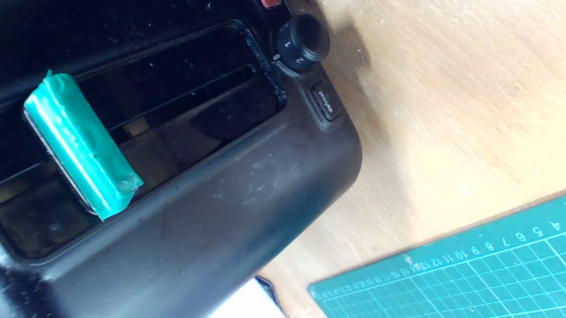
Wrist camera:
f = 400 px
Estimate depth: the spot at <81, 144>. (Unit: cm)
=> 15.6 centimetres.
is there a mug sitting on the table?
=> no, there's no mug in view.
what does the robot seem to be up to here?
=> it seems to be working with a teal-wrapped piece at the slotted top of a black appliance.
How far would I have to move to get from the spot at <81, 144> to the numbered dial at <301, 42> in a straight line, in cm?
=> 14.2 centimetres.
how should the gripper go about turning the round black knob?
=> grip it by its sides and twist it gently rather than pulling on it.
